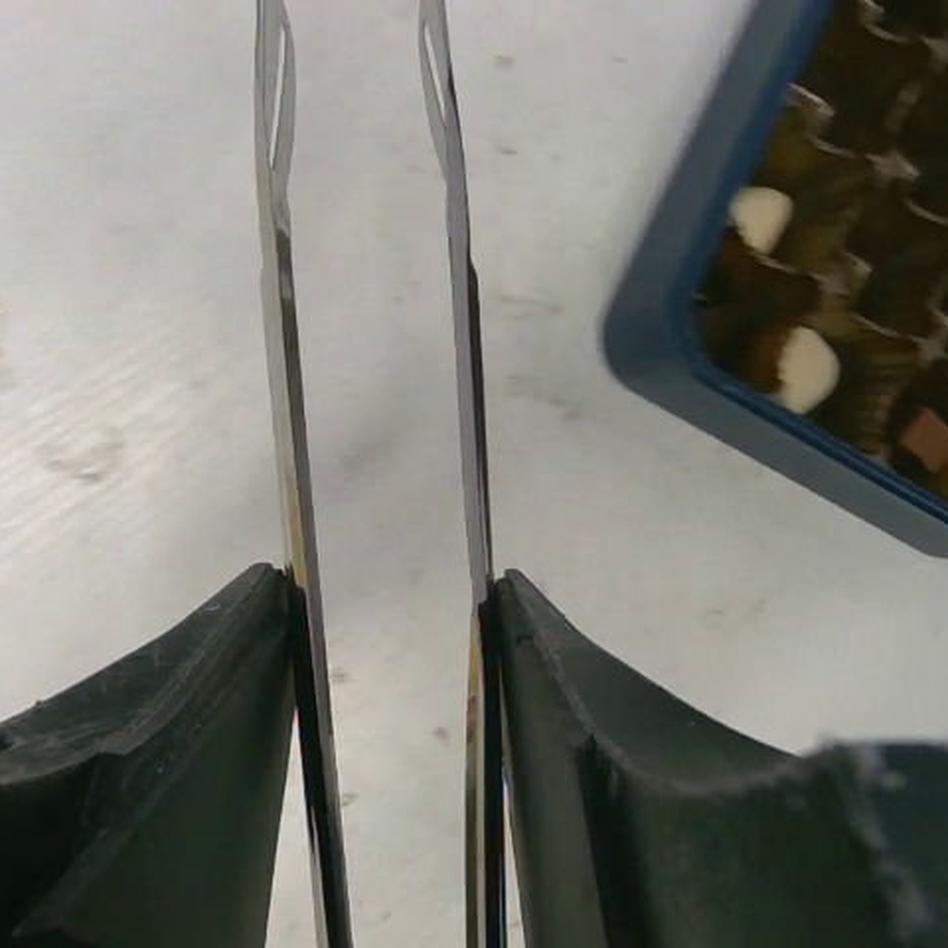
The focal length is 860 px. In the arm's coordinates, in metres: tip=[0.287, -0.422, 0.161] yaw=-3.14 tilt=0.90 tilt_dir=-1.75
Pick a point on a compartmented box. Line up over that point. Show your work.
Compartmented box: pixel (937, 271)
Going straight down, the gripper lands at: (313, 530)
Error right in the image ≈ 0.207 m
Error up in the image ≈ 0.091 m
Image right, in the arm's axes = (cos(yaw), sin(yaw)) = (cos(-3.14), sin(-3.14)) = (-1.000, -0.002)
Image up, in the arm's axes = (-sin(yaw), cos(yaw)) = (0.002, -1.000)
Move = error right × image right + error up × image up = 0.207 × (-1.000, -0.002) + 0.091 × (0.002, -1.000) = (-0.207, -0.091) m
Target = tip + move = (0.287, -0.422) + (-0.207, -0.091) = (0.080, -0.513) m
Distance to move = √((-0.207)² + (-0.091)²) = 0.226 m
Lined up before the move (within 0.02 m)? 0.226 ≥ 0.02, so no
